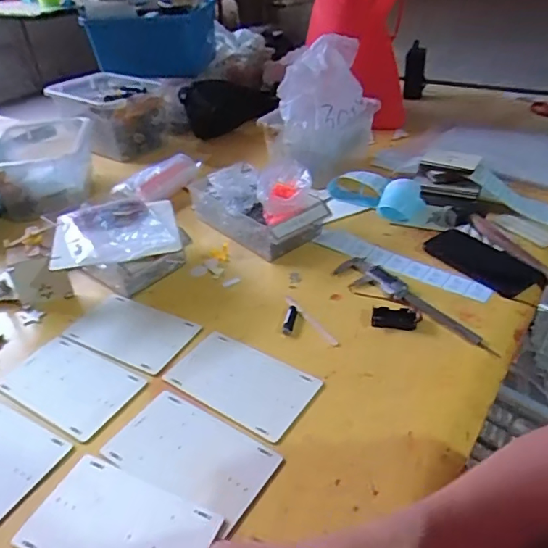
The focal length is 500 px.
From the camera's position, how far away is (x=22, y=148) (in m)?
1.10

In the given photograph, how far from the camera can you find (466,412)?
1.802 ft

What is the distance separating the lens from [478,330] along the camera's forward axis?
64.3 cm

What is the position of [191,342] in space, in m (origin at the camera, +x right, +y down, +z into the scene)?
(-0.110, 0.091, 0.657)

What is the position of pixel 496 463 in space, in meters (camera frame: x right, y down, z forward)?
(0.154, 0.131, 0.343)

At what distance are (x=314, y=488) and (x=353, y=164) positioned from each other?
780mm

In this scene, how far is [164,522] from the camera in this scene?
45.8cm

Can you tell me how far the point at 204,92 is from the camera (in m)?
1.30

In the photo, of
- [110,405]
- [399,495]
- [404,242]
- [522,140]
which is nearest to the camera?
[399,495]

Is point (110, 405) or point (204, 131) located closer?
point (110, 405)

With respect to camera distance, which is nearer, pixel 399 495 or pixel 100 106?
pixel 399 495

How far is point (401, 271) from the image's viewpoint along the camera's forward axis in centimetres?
77.5

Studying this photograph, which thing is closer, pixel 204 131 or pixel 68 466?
pixel 68 466

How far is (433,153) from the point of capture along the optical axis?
91.6cm

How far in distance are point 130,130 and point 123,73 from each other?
27.5 cm

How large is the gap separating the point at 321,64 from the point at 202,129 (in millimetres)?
497

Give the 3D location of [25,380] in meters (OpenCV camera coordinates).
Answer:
(-0.312, 0.133, 0.621)

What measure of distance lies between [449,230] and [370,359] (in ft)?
1.12

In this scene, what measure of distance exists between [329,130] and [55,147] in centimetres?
63.8

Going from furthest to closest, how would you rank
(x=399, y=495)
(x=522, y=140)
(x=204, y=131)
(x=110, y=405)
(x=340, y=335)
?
(x=204, y=131) → (x=522, y=140) → (x=340, y=335) → (x=110, y=405) → (x=399, y=495)

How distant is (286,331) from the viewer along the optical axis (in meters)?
0.67

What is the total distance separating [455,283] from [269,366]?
1.041 feet

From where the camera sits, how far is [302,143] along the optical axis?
1.02 meters
